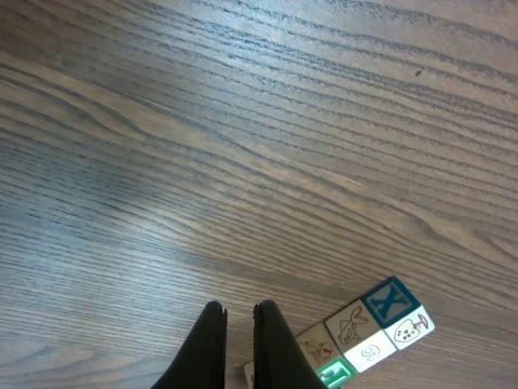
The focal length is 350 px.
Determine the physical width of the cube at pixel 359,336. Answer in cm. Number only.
3.0

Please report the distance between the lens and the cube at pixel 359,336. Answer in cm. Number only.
23.5

